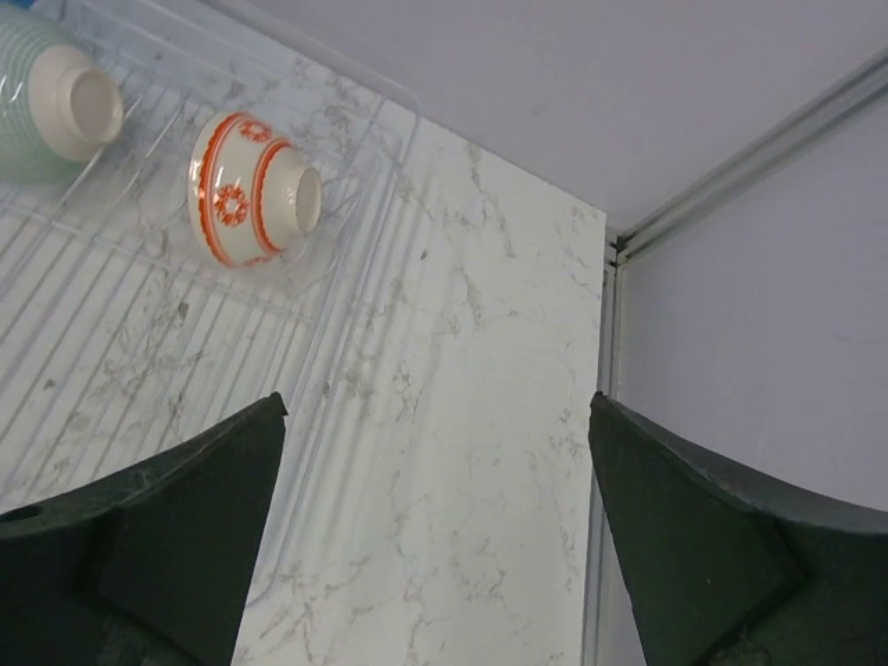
Distance from the fingertips to the rack located at (x=136, y=340): 33.9 centimetres.
